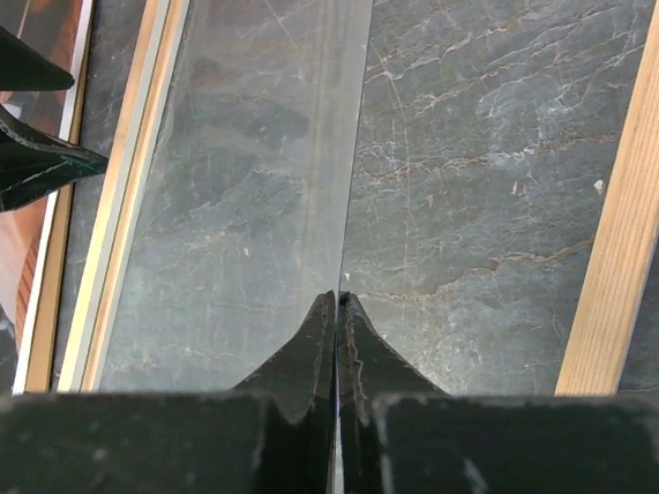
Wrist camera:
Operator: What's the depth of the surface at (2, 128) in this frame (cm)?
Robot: 29.0 cm
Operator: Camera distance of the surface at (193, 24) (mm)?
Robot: 353 mm
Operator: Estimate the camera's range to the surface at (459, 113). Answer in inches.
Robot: 9.2 in
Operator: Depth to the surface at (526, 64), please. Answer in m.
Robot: 0.218 m
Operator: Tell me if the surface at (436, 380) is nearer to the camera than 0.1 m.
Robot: Nope
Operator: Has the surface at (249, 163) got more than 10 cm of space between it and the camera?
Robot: Yep
